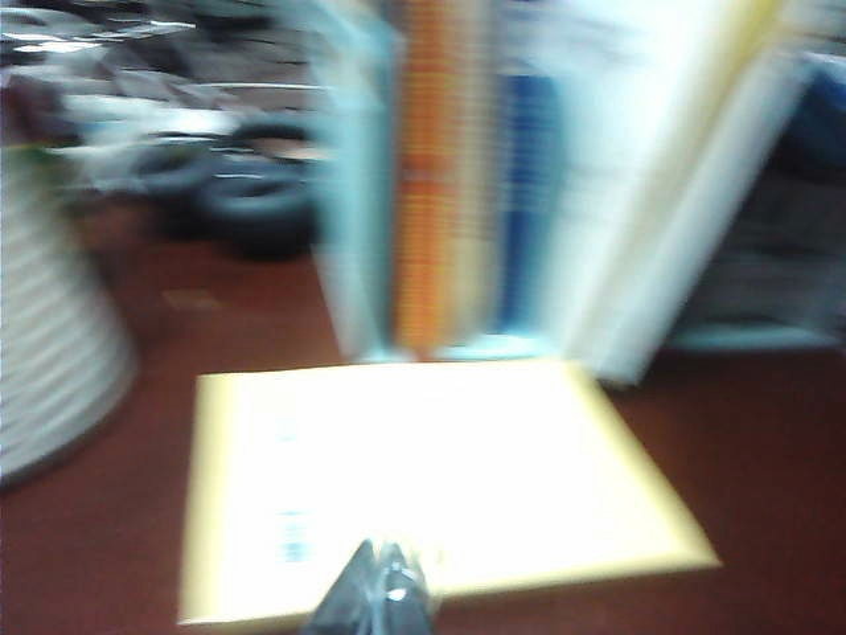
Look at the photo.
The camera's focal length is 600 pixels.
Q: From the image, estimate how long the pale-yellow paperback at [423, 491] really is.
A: ~20.9 centimetres
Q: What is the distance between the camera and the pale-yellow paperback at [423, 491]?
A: ~25.5 centimetres
